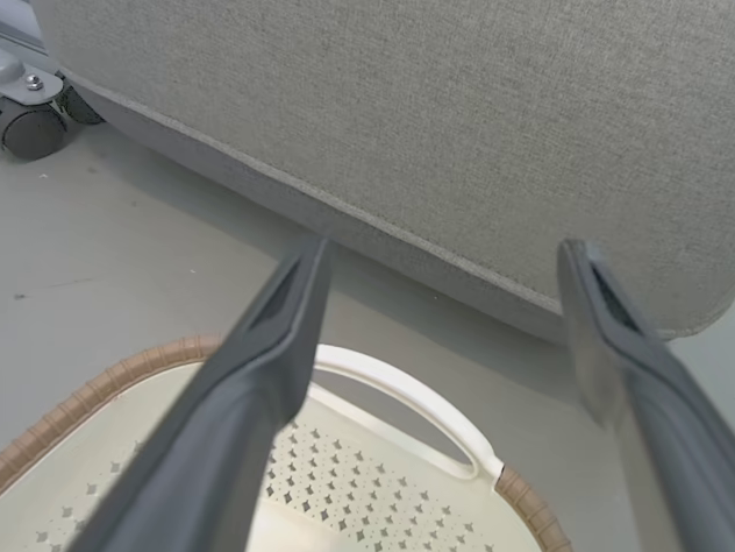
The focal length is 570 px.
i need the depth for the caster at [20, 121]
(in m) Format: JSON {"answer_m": 0.519}
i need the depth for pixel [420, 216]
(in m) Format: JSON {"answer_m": 0.355}
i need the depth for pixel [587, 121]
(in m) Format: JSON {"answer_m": 0.263}
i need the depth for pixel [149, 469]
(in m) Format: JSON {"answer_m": 0.069}
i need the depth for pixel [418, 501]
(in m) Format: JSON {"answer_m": 0.293}
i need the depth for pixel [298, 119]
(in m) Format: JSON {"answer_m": 0.352}
